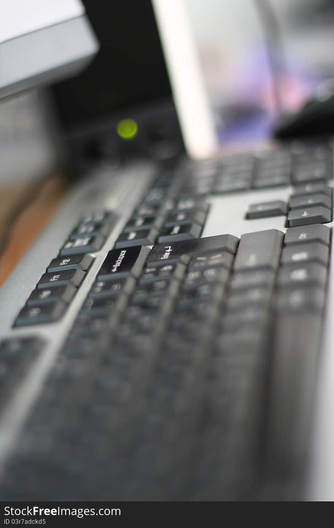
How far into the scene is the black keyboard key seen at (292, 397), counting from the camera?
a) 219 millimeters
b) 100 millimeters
a
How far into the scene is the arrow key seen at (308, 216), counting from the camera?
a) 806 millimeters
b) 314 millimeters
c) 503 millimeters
b
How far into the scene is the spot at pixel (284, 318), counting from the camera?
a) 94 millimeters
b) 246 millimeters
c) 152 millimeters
b
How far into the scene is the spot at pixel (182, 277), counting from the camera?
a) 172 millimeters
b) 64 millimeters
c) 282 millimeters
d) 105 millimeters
c
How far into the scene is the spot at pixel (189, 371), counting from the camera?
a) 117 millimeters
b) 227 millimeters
b
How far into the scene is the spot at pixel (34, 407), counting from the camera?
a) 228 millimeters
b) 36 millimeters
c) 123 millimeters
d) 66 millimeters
a
